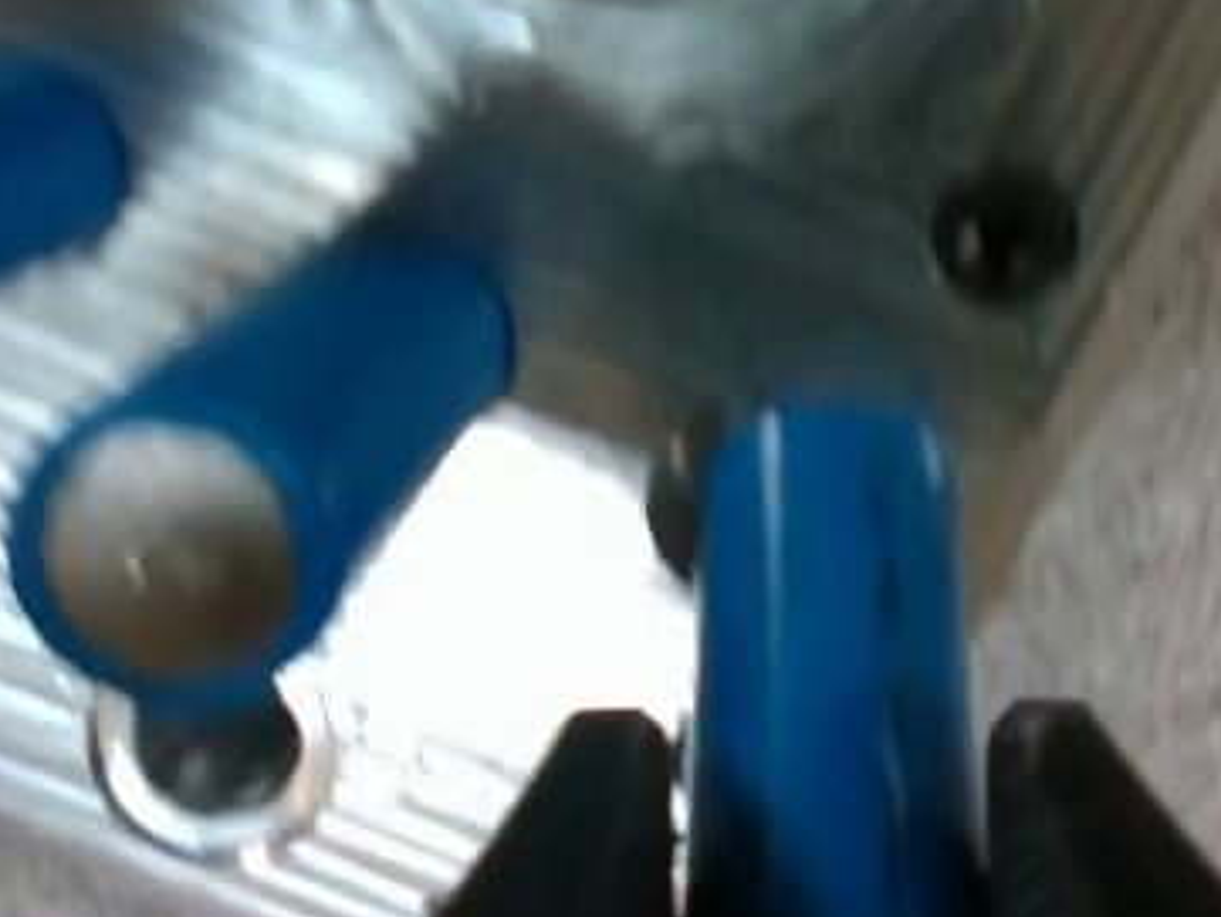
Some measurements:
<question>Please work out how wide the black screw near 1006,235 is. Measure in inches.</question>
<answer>approx. 0.4 inches</answer>
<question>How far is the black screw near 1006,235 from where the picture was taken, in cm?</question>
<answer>approx. 14.7 centimeters</answer>
